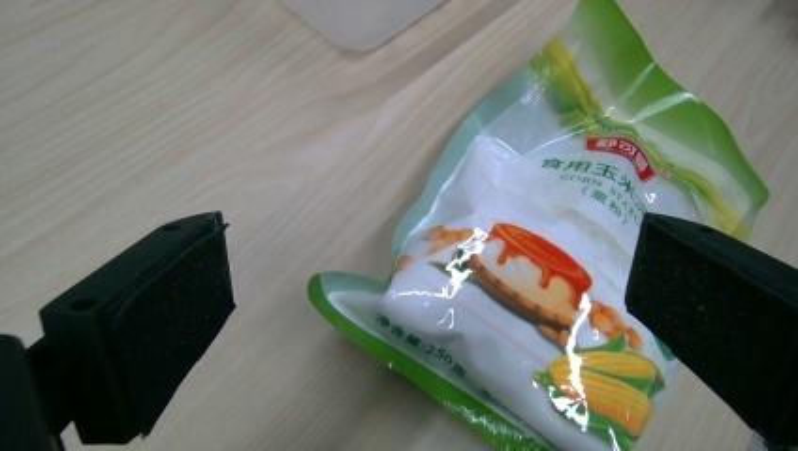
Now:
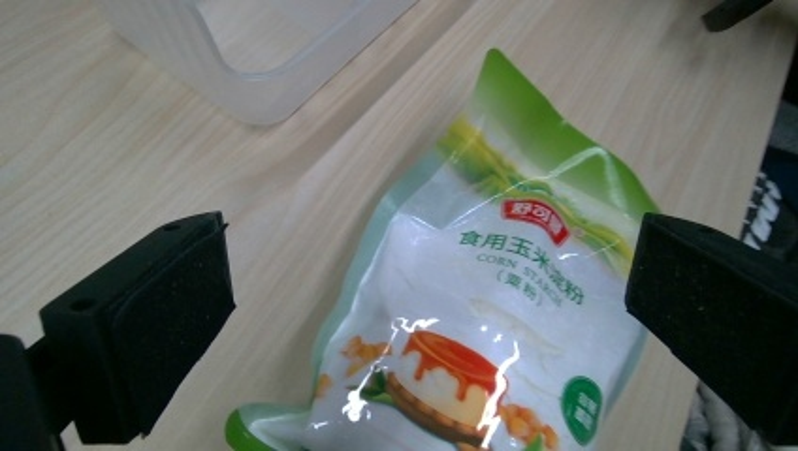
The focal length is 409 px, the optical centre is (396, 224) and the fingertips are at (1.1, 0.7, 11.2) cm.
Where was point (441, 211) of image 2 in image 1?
[524, 138]
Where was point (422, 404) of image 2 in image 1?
[504, 286]
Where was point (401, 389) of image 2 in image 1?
[483, 270]
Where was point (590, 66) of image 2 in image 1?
[681, 33]
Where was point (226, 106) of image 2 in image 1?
[324, 30]
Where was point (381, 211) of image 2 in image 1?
[466, 127]
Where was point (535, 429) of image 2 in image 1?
[618, 328]
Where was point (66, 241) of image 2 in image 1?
[172, 129]
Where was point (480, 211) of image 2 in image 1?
[563, 143]
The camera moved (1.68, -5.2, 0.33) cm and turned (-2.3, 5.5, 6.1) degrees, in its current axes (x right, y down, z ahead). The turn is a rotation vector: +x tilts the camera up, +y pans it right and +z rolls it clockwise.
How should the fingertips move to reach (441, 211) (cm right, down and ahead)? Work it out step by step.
Same point in image 1: (524, 138)
Lens distortion: small
Without the rotation = (524, 138) rotated by (2.3, -5.5, -6.1) degrees = (473, 112)
Parallax in y = 112 - 211 = -99 px
Pixels from centre = 112 - 224 = -112 px
Depth = (focal length * move down - pixels from centre * move ahead) / parallax = (409 * (-5.2) - (-112) * 0.33) / (-99) = (-2126.8 - (-36.96)) / (-99) = -2089.84 / (-99) = 21.1 cm
Right of the camera = (x - centre x) * depth / focal length = (441 - 396) * 21.1 / 409 = 2.3 cm
Down from the camera = (y - centre y) * depth / focal length = (211 - 224) * 21.1 / 409 = -0.7 cm
Offset = (right, down, depth) - fingertips = (2.3, -0.7, 21.1) - (1.1, 0.7, 11.2) = (1.2, -1.4, 9.9) cm
Would closing now pinch that exact spot? no
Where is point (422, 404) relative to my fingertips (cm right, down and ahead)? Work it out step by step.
Same point in image 1: (504, 286)
Lens distortion: small
Without the rotation = (504, 286) rotated by (2.3, -5.5, -6.1) degrees = (467, 259)
Parallax in y = 259 - 404 = -145 px
Pixels from centre = 259 - 224 = 35 px
Depth = (focal length * move down - pixels from centre * move ahead) / parallax = (409 * (-5.2) - 35 * 0.33) / (-145) = (-2126.8 - 11.55) / (-145) = -2138.35 / (-145) = 14.7 cm
Right of the camera = (x - centre x) * depth / focal length = (422 - 396) * 14.7 / 409 = 0.9 cm
Down from the camera = (y - centre y) * depth / focal length = (404 - 224) * 14.7 / 409 = 6.5 cm
Offset = (right, down, depth) - fingertips = (0.9, 6.5, 14.7) - (1.1, 0.7, 11.2) = (-0.2, 5.8, 3.5) cm
Would closing now pinch that exact spot? no
